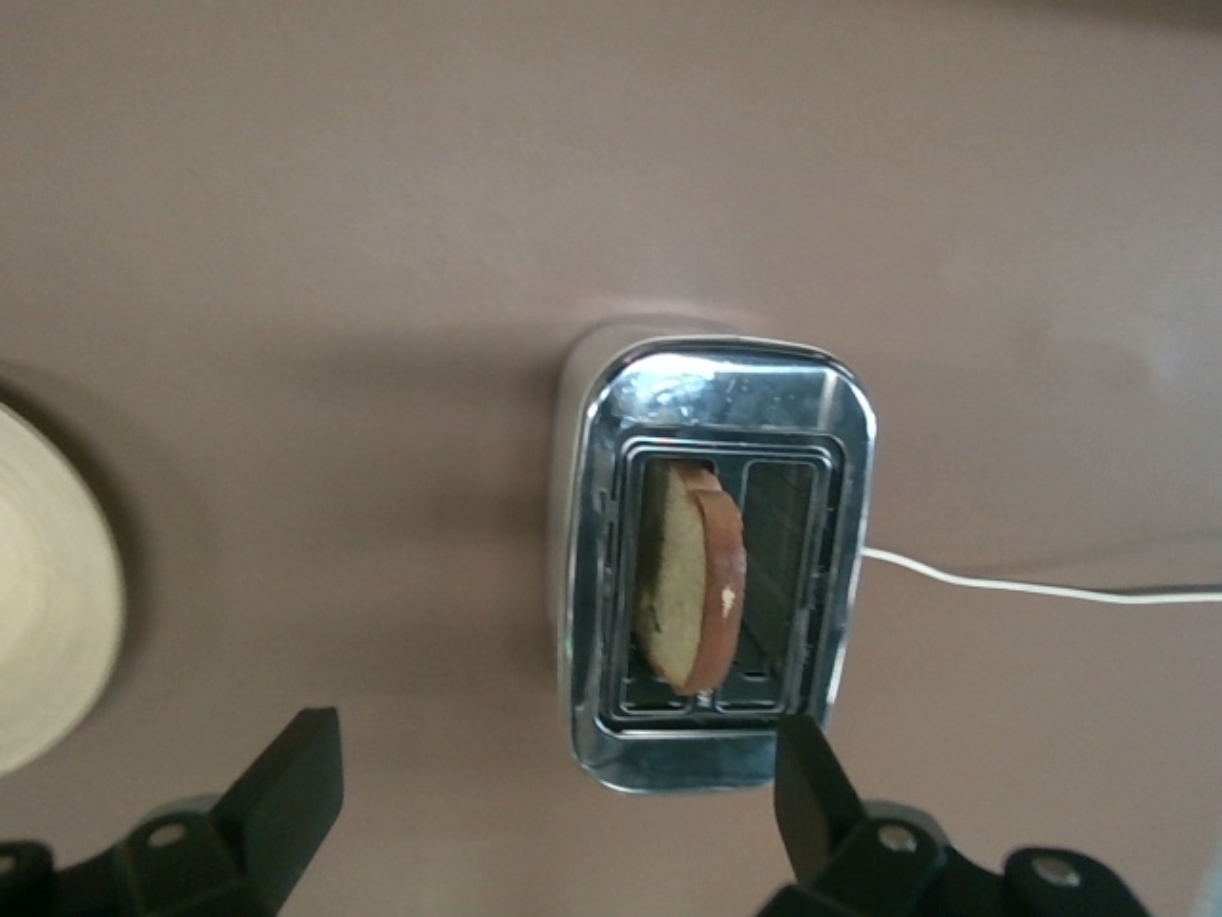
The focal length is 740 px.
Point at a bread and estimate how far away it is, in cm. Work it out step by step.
Pixel: (694, 554)
Edge pixels: (681, 694), (699, 467)
Apparent size = sqrt((699 - 681)^2 + (694 - 467)^2) = 228 px
Physical size: about 10.9 cm
Depth = focal length * physical size / apparent size = 740 * 10.9 / 228 = 35.4 cm
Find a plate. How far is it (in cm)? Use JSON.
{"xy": [62, 574], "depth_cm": 49.2}
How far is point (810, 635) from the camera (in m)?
0.399
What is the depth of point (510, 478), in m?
0.540
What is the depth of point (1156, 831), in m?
0.698
